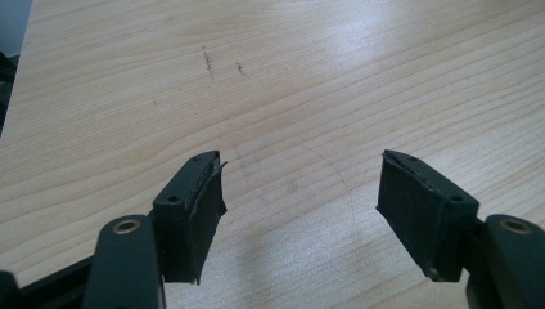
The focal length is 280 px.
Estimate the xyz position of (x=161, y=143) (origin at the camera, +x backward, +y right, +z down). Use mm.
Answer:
(-171, -68, -6)

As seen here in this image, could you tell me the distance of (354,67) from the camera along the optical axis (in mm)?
188

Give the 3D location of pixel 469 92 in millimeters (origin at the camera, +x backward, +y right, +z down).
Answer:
(-165, 119, -37)

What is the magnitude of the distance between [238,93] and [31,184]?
13.7 centimetres

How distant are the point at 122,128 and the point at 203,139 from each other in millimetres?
59

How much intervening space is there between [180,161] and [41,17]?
251 millimetres

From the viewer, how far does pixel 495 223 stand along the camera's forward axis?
0.207 ft

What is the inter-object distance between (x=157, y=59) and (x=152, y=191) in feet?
0.380

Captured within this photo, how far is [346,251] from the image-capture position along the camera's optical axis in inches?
4.93

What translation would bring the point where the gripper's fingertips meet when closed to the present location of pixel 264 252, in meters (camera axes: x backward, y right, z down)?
(-0.017, -0.014, 0.039)

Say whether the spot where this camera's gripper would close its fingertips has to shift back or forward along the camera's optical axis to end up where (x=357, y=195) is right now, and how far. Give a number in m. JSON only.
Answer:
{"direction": "forward", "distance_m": 0.027}

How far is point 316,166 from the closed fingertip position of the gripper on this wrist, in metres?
0.040

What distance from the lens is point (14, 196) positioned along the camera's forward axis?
0.533 feet

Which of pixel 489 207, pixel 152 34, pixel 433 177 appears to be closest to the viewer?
pixel 433 177

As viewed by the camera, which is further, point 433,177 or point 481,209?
point 481,209

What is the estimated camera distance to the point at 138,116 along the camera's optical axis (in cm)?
18.6

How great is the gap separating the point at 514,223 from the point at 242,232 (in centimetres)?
10.3

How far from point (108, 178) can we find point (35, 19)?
0.231m

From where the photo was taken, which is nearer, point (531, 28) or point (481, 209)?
point (481, 209)

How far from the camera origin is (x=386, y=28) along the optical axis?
204 mm

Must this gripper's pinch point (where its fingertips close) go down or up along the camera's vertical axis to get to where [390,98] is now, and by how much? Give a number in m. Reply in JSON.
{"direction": "up", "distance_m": 0.041}

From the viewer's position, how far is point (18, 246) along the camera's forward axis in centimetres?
14.5

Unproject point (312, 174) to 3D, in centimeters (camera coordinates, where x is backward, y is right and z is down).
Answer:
(-14.8, 2.2, 1.1)

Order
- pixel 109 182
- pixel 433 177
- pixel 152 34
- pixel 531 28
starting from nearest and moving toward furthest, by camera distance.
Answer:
pixel 433 177 < pixel 109 182 < pixel 531 28 < pixel 152 34

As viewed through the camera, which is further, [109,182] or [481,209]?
[109,182]

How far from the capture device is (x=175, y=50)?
0.220 meters

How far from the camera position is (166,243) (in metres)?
0.070
